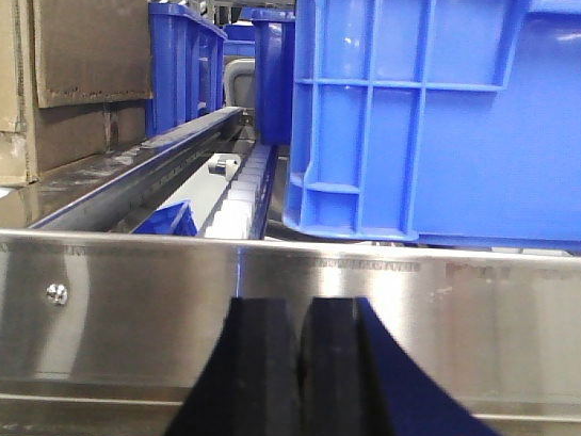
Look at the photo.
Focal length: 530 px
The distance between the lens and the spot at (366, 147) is 27.7 cm.
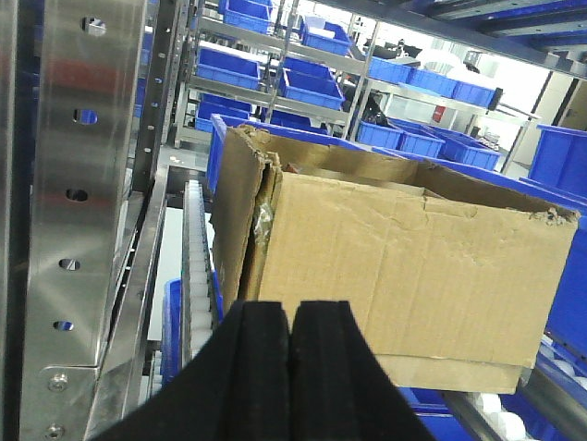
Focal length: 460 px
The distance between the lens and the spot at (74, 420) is 32.1 cm.
